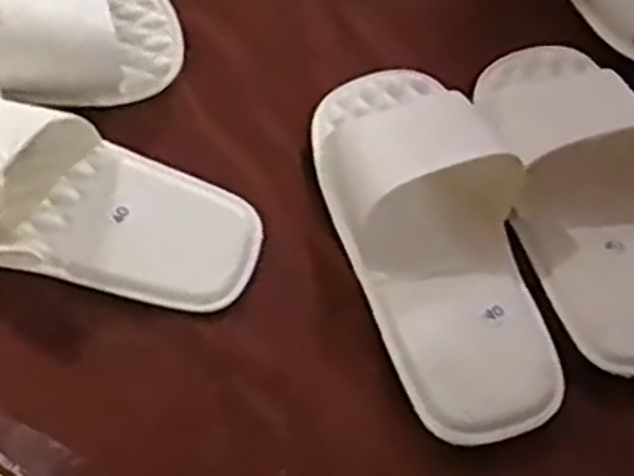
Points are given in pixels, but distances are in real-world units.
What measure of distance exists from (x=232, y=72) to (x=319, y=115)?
0.064 meters

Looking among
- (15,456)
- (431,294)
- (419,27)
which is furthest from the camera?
(419,27)

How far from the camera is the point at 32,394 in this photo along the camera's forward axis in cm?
44.8

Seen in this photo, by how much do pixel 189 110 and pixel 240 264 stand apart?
0.113 metres

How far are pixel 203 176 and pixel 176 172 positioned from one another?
16 millimetres

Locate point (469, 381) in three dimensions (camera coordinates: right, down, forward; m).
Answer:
(0.077, 0.072, 0.447)

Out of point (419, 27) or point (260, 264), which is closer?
point (260, 264)

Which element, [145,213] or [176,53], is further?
[176,53]

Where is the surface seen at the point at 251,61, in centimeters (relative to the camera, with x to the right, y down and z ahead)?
(-4.2, -11.3, 57.1)

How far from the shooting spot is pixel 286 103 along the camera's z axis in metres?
0.558

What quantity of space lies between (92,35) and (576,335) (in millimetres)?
330

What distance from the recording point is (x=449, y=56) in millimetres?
606

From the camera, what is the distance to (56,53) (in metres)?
0.537

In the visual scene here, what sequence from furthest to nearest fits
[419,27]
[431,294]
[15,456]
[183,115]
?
[419,27]
[183,115]
[431,294]
[15,456]

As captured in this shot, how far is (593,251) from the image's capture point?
1.626 feet

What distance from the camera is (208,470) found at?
0.426m

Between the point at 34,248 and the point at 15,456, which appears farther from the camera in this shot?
the point at 34,248

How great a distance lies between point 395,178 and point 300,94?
3.89 inches

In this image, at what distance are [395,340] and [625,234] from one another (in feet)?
0.499

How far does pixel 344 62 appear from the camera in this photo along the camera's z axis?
0.581m

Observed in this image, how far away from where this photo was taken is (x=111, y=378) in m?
0.452

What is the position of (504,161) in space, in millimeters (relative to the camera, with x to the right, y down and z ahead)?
(103, -42, 486)

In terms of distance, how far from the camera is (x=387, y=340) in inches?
18.26
